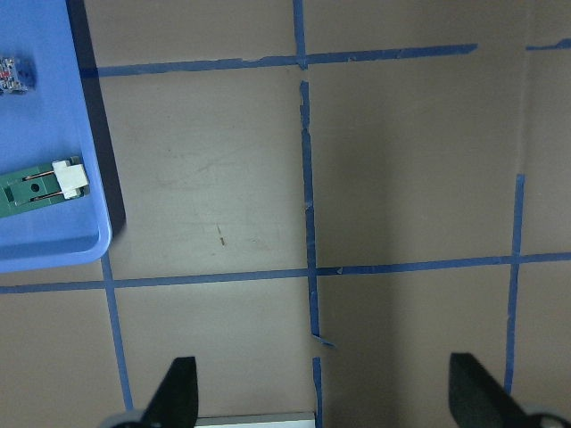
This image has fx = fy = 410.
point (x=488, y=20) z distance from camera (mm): 430
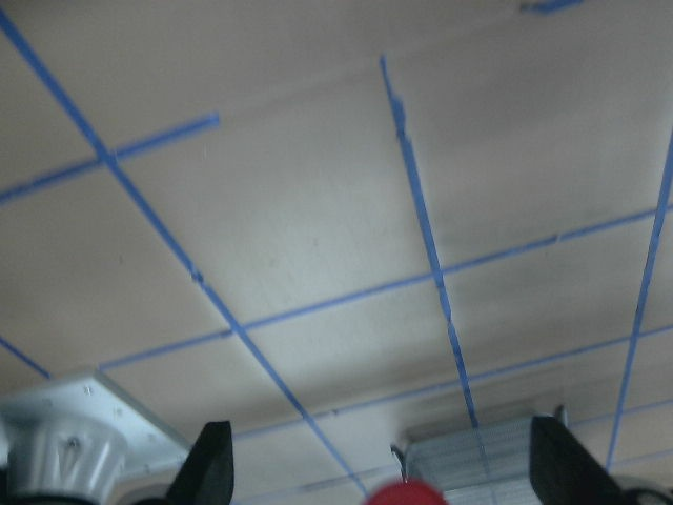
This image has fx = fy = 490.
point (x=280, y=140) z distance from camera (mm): 407
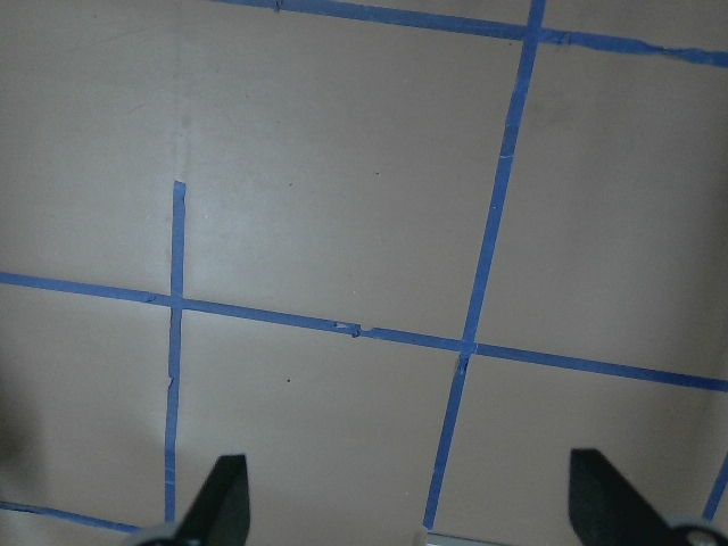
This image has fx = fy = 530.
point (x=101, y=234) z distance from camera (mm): 433
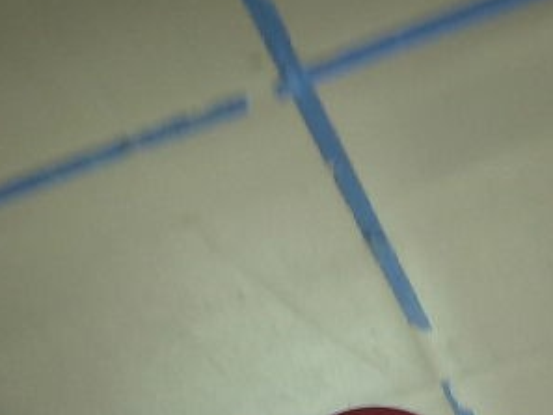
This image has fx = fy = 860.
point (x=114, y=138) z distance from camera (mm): 352
